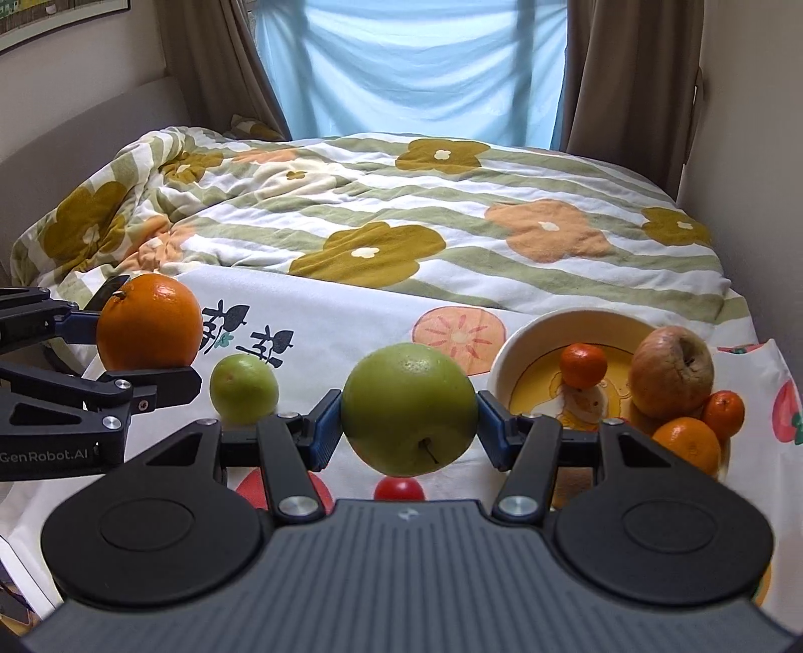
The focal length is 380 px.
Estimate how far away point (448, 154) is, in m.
1.07
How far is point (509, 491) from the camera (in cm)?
6.3
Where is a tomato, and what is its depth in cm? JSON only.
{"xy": [391, 488], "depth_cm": 20.0}
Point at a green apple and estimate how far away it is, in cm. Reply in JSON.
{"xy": [408, 409], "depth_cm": 11.3}
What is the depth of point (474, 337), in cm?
31.6
